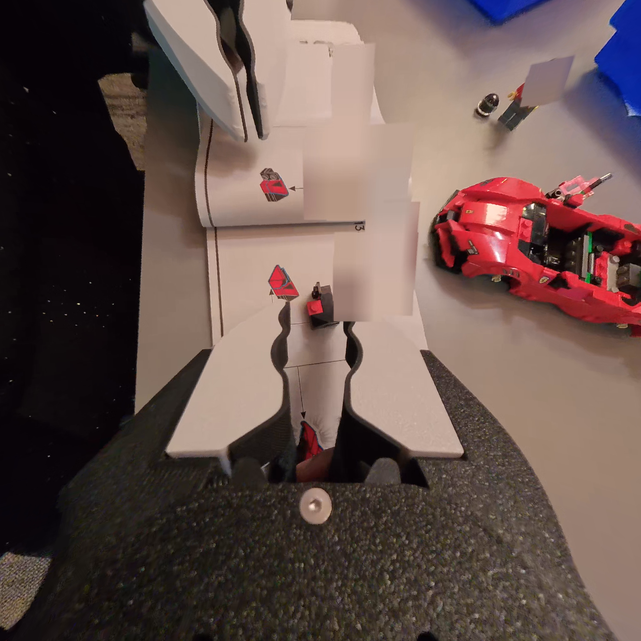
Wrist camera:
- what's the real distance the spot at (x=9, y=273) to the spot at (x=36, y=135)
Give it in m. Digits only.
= 0.093
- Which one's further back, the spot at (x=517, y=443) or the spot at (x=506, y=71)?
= spot at (x=506, y=71)
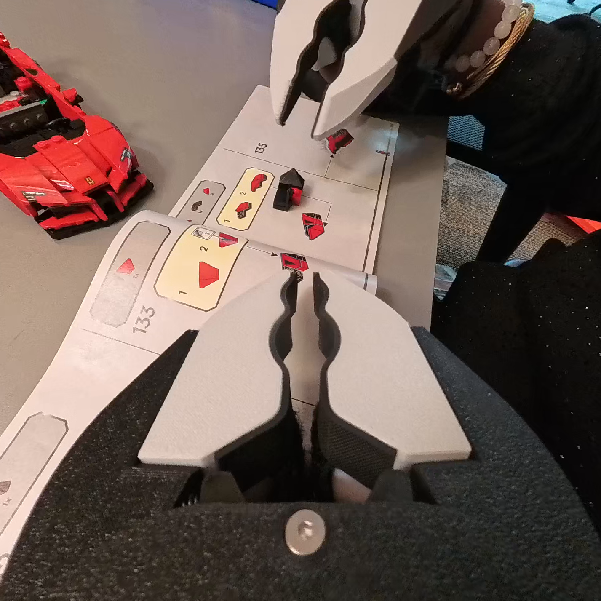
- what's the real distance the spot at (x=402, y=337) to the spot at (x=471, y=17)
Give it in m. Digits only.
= 0.264
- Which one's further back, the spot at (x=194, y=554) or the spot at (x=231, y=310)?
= spot at (x=231, y=310)
